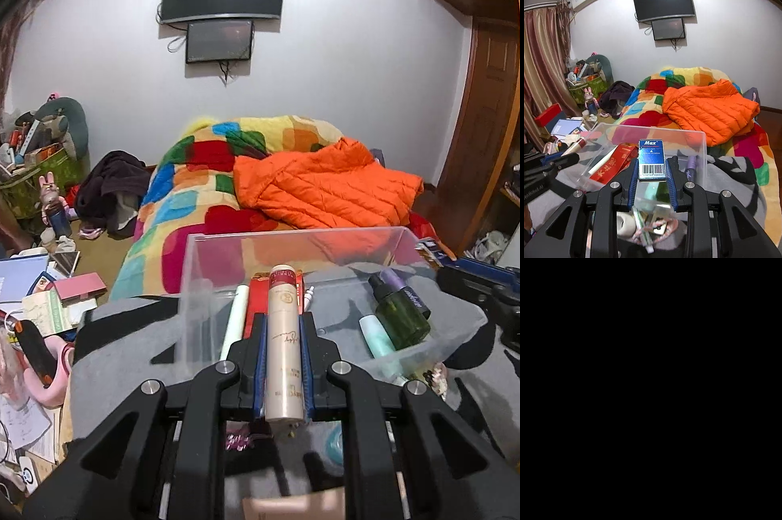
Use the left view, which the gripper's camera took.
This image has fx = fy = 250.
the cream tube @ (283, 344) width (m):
0.014
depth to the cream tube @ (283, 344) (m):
0.097
